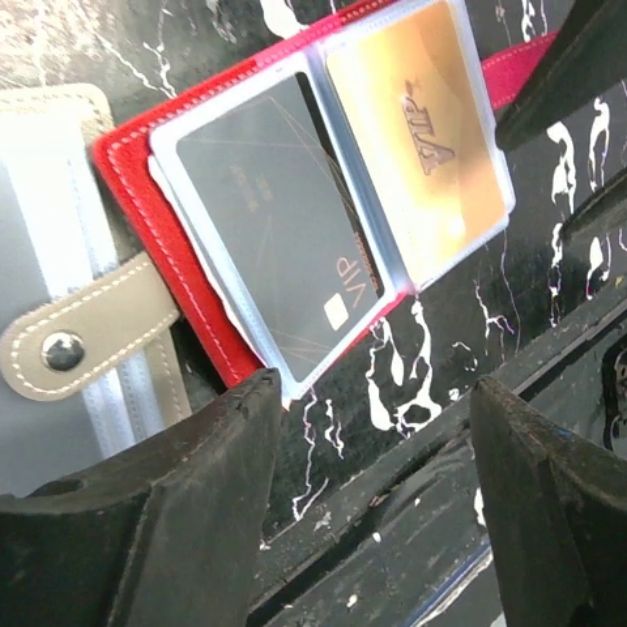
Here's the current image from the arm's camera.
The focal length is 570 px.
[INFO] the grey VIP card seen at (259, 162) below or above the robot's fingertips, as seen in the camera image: above
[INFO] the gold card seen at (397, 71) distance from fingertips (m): 0.11
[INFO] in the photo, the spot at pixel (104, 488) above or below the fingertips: below
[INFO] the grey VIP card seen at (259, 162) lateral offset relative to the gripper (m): 0.03 to the left
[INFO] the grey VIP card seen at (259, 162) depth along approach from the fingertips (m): 0.06
